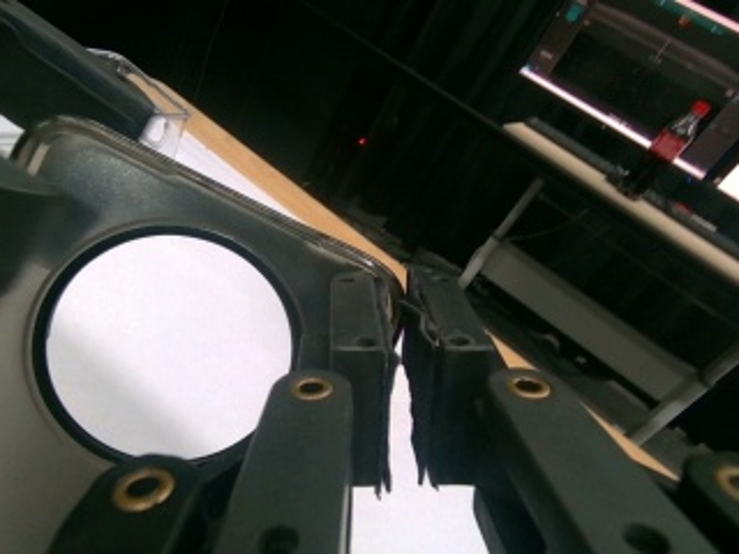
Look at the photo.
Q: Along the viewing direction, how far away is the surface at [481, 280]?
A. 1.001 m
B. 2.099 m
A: B
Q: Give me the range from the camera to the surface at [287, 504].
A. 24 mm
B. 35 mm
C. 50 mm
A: C
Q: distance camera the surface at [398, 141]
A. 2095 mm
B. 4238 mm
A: A
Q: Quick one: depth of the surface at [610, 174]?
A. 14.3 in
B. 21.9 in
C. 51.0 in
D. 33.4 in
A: C
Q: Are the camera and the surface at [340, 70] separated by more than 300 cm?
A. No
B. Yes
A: A
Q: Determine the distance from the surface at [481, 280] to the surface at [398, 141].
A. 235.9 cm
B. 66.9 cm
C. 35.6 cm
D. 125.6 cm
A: B
